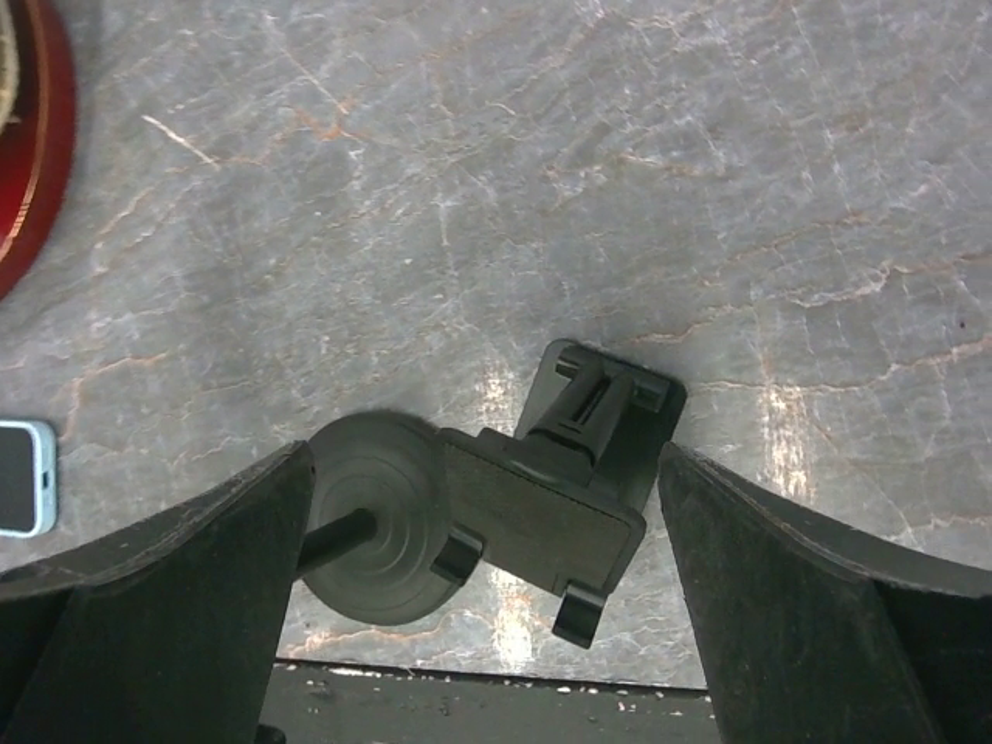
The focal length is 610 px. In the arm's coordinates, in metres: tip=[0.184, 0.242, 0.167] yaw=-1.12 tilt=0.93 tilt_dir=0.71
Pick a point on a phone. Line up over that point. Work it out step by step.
Phone: pixel (25, 440)
Spot straight below the gripper: (532, 442)
Offset right in the picture ~ -0.363 m
Offset up in the picture ~ -0.017 m
Picture right, in the arm's axes = (cos(yaw), sin(yaw)) = (cos(-1.12), sin(-1.12)) = (0.436, -0.900)
Picture up, in the arm's axes = (-sin(yaw), cos(yaw)) = (0.900, 0.436)
Move = offset right * picture right + offset up * picture up = -0.363 * (0.436, -0.900) + (-0.017) * (0.900, 0.436) = (-0.174, 0.319) m
Goal = tip + move = (0.184, 0.242) + (-0.174, 0.319) = (0.010, 0.561) m
Distance to move = sqrt((-0.174)**2 + 0.319**2) = 0.363 m
Lined up before moving (within 0.02 m)? 0.363 >= 0.02, so no
